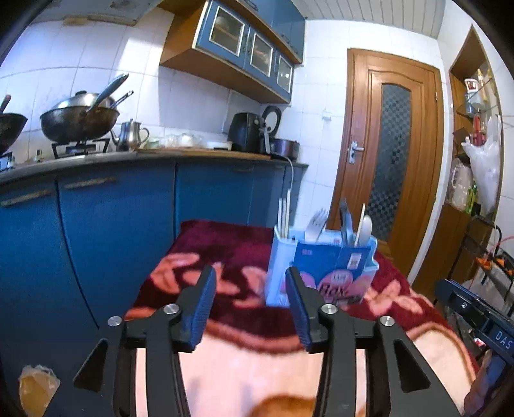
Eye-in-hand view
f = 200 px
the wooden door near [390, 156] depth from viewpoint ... 46.6 in
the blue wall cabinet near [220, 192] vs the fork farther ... The blue wall cabinet
